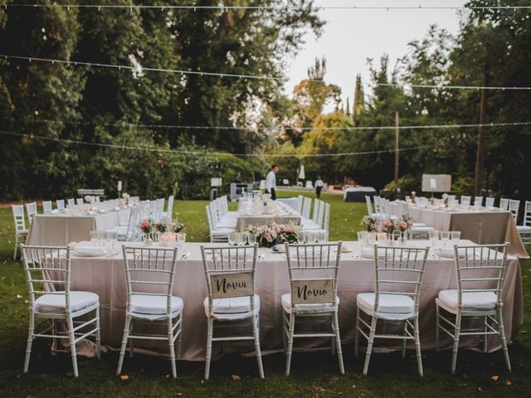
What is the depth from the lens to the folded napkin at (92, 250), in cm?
409.0
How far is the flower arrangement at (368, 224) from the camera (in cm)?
476.2
